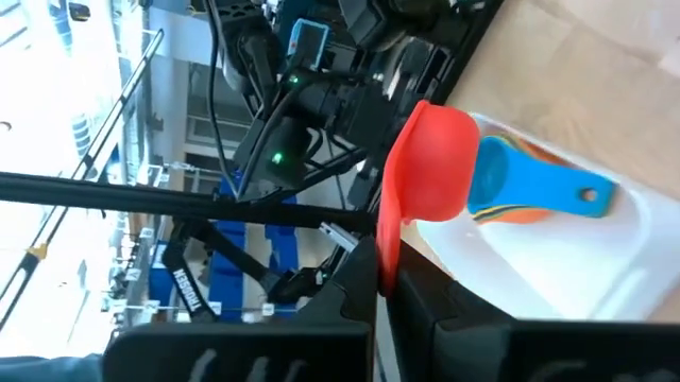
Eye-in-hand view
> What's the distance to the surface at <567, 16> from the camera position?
I'd say 31.8 centimetres.
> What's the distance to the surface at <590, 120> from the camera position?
I'd say 28.9 centimetres.
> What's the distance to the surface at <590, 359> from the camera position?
I'd say 3.5 centimetres.
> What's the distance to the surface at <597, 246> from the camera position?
I'd say 27.3 centimetres.
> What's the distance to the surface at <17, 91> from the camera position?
I'd say 311.3 centimetres.
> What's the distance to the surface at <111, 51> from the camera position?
I'd say 405.4 centimetres.
